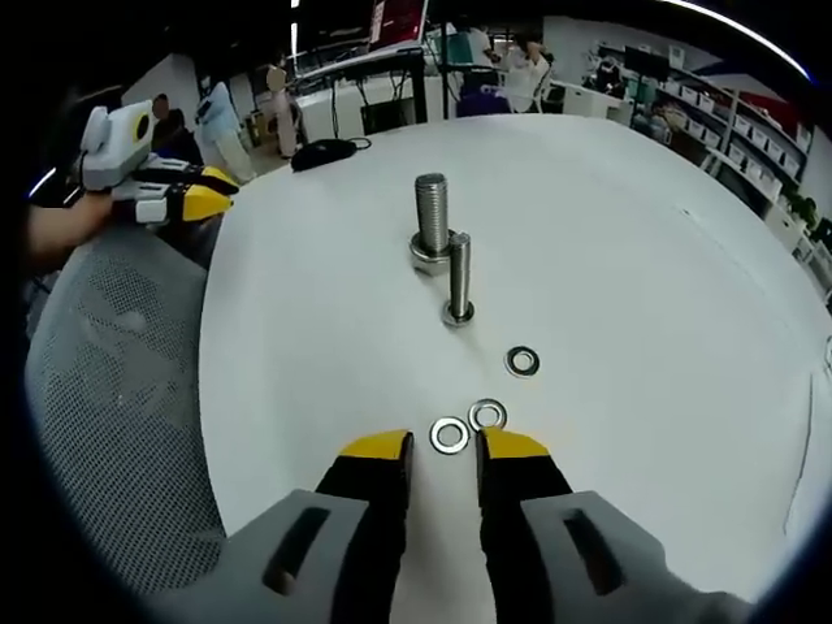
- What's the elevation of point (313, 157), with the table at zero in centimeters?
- about 1.8 centimeters
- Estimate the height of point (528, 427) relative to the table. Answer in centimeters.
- about 0.0 centimeters
